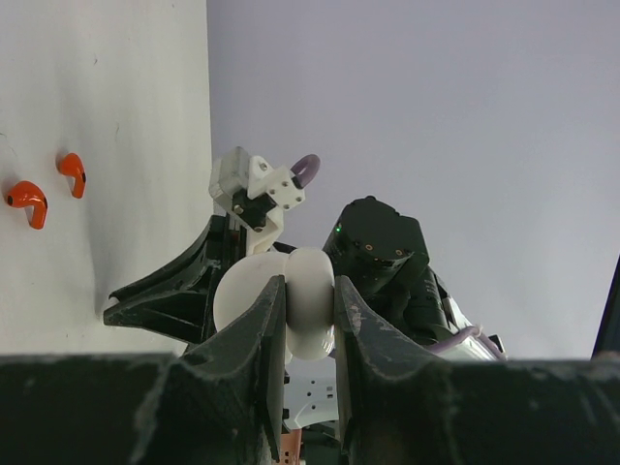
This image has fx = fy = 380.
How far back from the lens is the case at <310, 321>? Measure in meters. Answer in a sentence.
Measured from the camera, the case at <310, 321> is 0.142 m away.

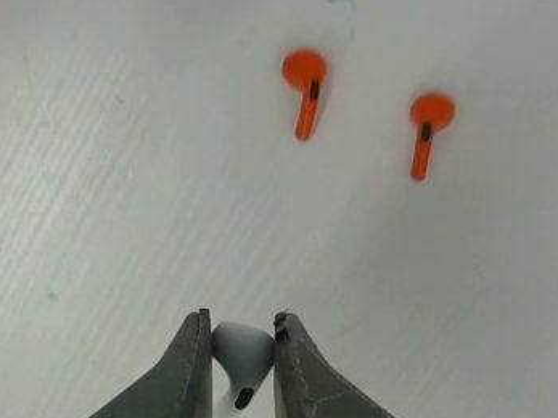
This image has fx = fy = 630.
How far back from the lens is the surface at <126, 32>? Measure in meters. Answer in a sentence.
Measured from the camera, the surface at <126, 32> is 0.236 m away.

